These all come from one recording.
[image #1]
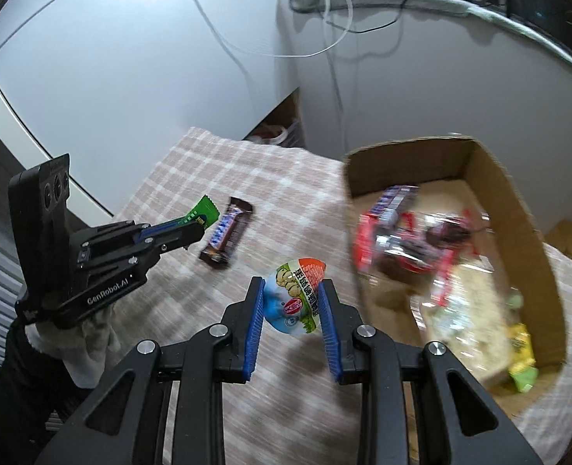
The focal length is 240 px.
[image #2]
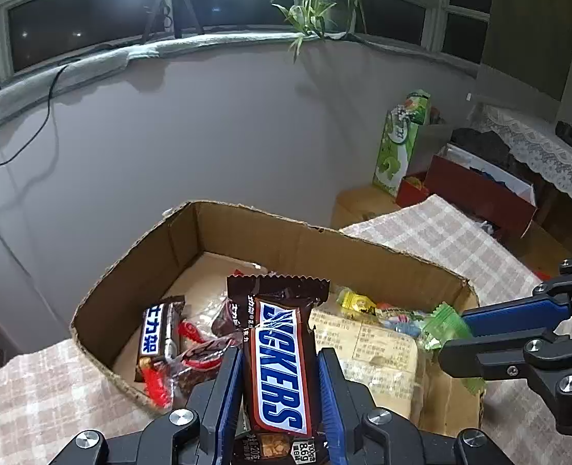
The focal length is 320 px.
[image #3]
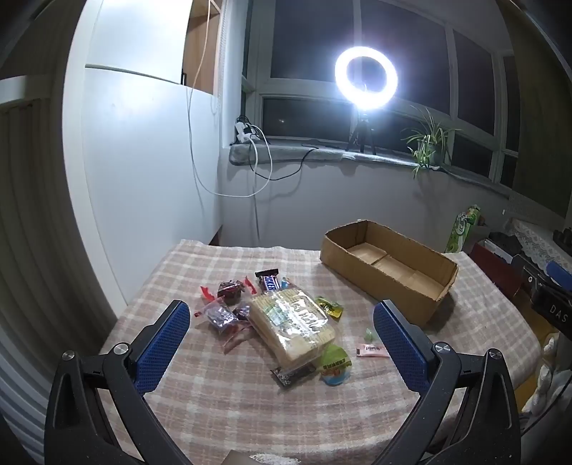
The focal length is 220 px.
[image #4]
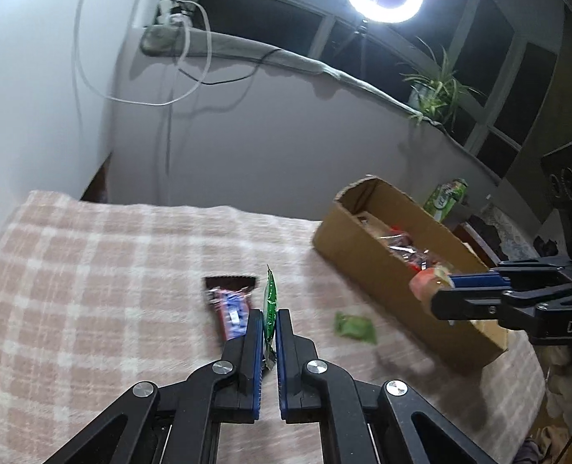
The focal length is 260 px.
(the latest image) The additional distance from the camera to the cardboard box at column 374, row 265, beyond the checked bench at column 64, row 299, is 10.4 cm.
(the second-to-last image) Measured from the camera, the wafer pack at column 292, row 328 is 24.4 cm away.
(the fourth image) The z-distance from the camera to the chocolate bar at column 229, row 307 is 16.8 cm.
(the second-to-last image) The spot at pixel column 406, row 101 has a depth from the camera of 121.1 cm.
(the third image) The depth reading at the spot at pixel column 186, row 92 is 43.5 cm.
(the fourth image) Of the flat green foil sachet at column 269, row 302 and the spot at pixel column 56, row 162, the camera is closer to the flat green foil sachet at column 269, row 302.
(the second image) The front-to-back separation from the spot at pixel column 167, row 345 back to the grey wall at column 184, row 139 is 39.3 cm.
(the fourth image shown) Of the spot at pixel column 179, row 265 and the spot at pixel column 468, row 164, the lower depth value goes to the spot at pixel column 179, row 265.
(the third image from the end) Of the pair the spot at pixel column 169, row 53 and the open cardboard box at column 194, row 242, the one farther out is the spot at pixel column 169, row 53.
